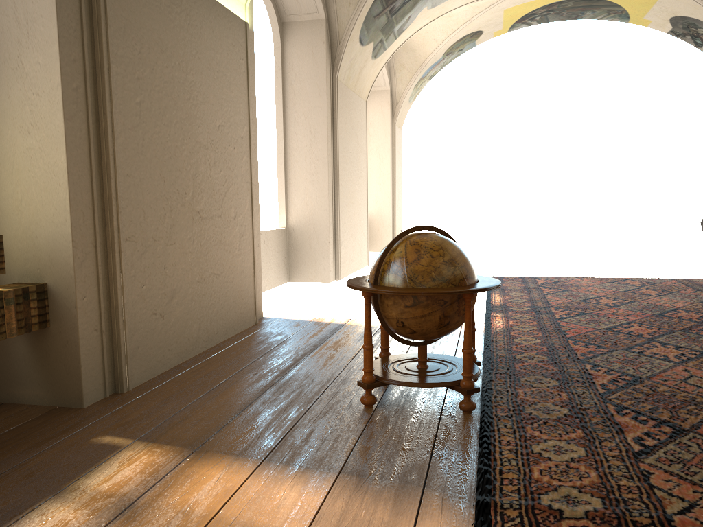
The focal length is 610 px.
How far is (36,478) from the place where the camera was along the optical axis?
3.69 m

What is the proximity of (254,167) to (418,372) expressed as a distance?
4.57 meters

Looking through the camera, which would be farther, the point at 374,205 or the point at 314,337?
the point at 374,205

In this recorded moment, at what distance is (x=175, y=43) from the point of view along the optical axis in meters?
6.15

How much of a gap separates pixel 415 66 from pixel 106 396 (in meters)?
16.3

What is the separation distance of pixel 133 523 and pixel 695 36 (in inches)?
831

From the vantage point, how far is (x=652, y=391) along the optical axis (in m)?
5.12

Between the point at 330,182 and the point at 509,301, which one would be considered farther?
the point at 330,182

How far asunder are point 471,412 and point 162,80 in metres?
4.23

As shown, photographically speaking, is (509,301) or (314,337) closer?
(314,337)

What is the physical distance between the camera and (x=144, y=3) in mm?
5597

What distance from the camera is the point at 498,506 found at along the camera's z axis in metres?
3.21

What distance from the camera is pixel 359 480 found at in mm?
3609

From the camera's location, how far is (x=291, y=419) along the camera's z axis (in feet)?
15.2

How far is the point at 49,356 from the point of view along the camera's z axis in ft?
16.4

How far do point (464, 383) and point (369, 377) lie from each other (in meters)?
0.74

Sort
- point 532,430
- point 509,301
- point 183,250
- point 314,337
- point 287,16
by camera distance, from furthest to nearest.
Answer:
point 287,16
point 509,301
point 314,337
point 183,250
point 532,430

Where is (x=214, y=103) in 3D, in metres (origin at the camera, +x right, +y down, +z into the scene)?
(-1.58, -1.98, 7.03)

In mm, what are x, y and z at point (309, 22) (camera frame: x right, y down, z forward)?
(-822, -5015, 12042)

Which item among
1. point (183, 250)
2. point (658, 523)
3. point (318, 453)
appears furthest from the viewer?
point (183, 250)

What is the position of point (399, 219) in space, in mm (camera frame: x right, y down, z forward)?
(1670, -1951, 21299)

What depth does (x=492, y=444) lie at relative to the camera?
4.05 metres

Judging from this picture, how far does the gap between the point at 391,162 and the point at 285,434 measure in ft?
54.4
